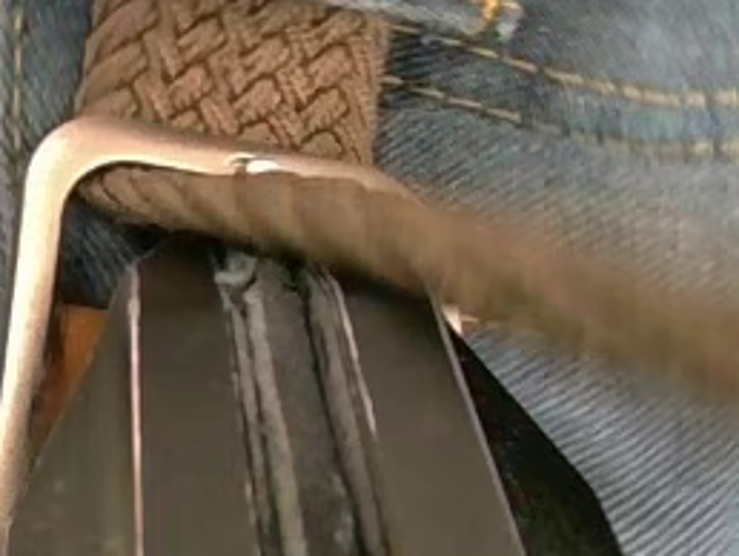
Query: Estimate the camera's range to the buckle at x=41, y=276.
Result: 9.1 cm
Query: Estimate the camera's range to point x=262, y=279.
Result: 8.2 cm
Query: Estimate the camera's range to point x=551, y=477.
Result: 6.6 cm
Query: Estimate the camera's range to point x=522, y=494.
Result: 6.4 cm
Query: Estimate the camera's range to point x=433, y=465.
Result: 6.4 cm
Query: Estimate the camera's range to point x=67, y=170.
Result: 9.0 cm
